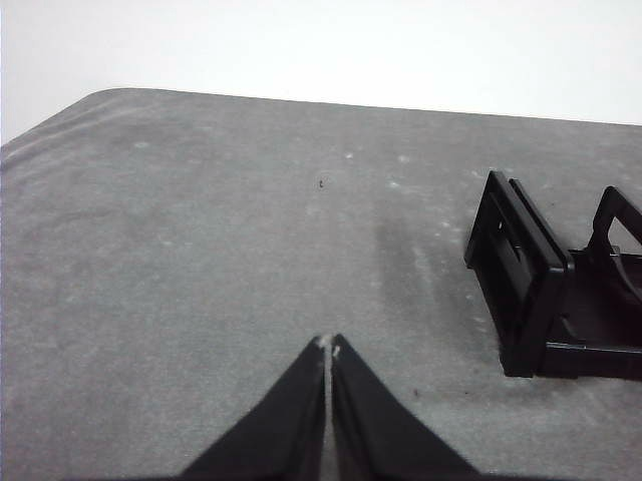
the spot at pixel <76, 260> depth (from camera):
336 millimetres
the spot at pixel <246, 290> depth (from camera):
318 millimetres
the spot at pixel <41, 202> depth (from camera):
402 millimetres
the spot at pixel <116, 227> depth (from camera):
376 millimetres
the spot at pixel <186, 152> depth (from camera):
512 millimetres
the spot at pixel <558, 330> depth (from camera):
264 millimetres
